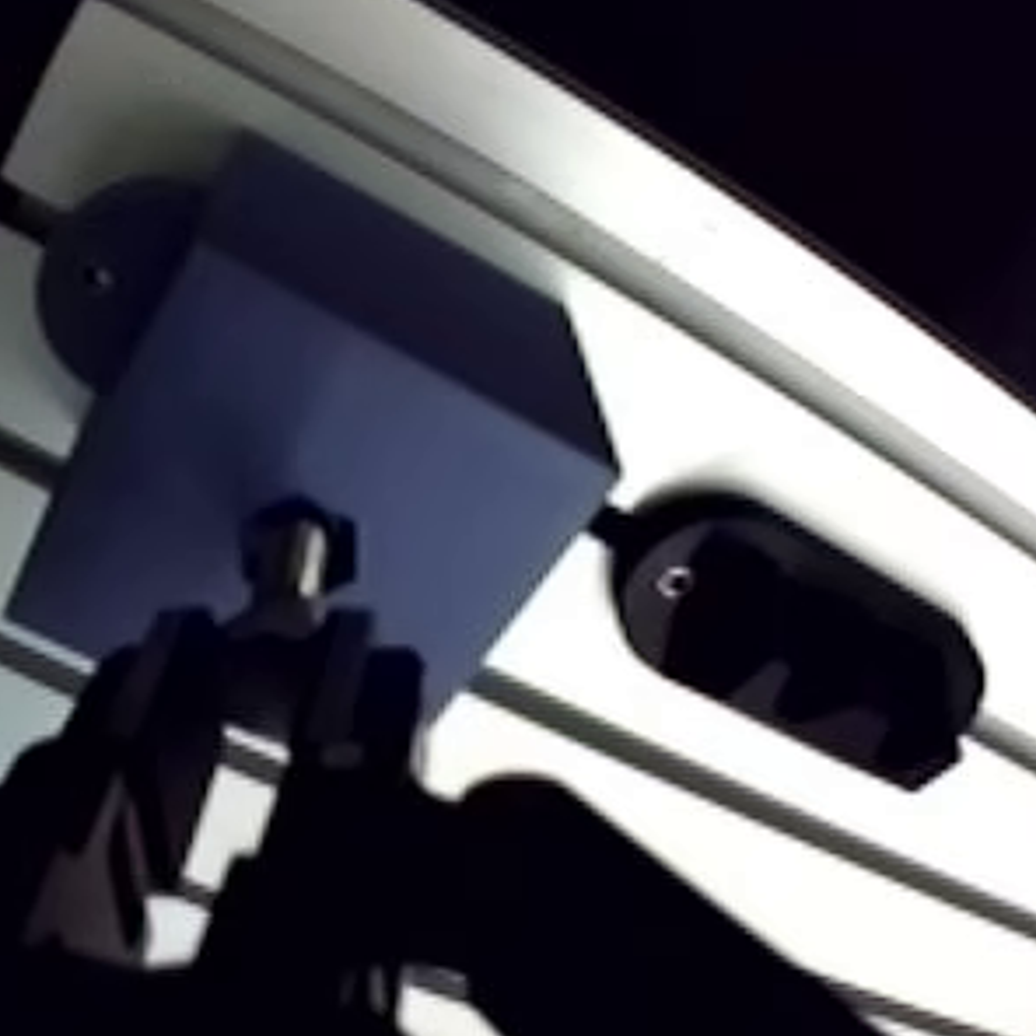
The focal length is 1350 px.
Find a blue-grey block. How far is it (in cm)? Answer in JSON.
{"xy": [355, 372], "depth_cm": 19.6}
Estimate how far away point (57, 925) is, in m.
0.111
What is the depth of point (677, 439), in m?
0.286
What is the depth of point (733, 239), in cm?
26.3
